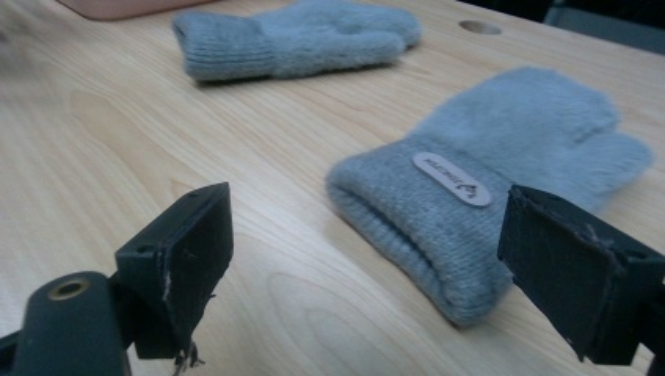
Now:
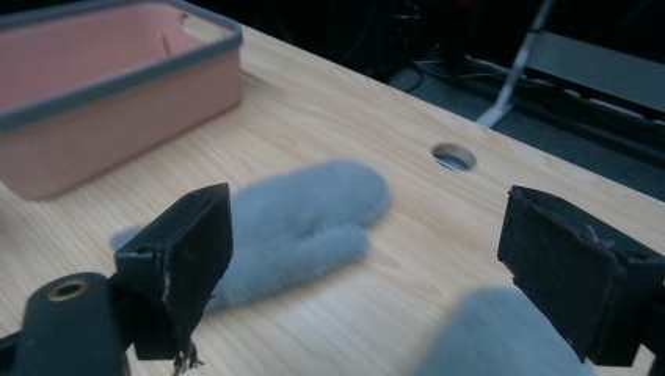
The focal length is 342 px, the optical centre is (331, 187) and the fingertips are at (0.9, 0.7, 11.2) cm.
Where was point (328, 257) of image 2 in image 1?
[367, 47]
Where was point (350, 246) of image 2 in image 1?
[386, 43]
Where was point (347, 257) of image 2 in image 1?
[382, 57]
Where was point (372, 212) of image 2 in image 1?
[405, 31]
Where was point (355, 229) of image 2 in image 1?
[390, 34]
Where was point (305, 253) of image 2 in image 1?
[346, 40]
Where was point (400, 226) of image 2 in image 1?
[431, 56]
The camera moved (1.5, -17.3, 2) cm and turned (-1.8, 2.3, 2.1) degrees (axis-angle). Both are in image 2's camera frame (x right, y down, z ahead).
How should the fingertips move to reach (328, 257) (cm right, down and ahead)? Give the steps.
Same point in image 1: (367, 47)
Lens distortion: small
Corrected for the turn = (367, 47) rotated by (1.8, -2.3, -2.1) degrees = (348, 34)
Parallax in y = 34 − 257 = -223 px
Pixels from centre = 34 − 187 = -153 px
Depth = (focal length × move down − pixels from centre × move ahead) ÷ parallax = (342 × (-17.3) − (-153) × 2) ÷ (-223) = (-5916.6 − (-306)) ÷ (-223) = -5610.6 ÷ (-223) = 25.2 cm
Right of the camera = (x − centre x) × depth ÷ focal length = (328 − 331) × 25.2 ÷ 342 = -0.2 cm
Down from the camera = (y − centre y) × depth ÷ focal length = (257 − 187) × 25.2 ÷ 342 = 5.2 cm
From the fingertips = (right, down, depth) − fingertips = (-0.2, 5.2, 25.2) − (0.9, 0.7, 11.2) = (-1.1, 4.5, 14.0) cm
Between the fingers? no
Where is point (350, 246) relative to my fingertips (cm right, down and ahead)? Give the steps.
Same point in image 1: (386, 43)
Lens distortion: small
Corrected for the turn = (386, 43) rotated by (1.8, -2.3, -2.1) degrees = (367, 29)
Parallax in y = 29 − 246 = -217 px
Pixels from centre = 29 − 187 = -158 px
Depth = (focal length × move down − pixels from centre × move ahead) ÷ parallax = (342 × (-17.3) − (-158) × 2) ÷ (-217) = (-5916.6 − (-316)) ÷ (-217) = -5600.6 ÷ (-217) = 25.8 cm
Right of the camera = (x − centre x) × depth ÷ focal length = (350 − 331) × 25.8 ÷ 342 = 1.4 cm
Down from the camera = (y − centre y) × depth ÷ focal length = (246 − 187) × 25.8 ÷ 342 = 4.5 cm
From the fingertips = (right, down, depth) − fingertips = (1.4, 4.5, 25.8) − (0.9, 0.7, 11.2) = (0.5, 3.8, 14.6) cm
Between the fingers? no
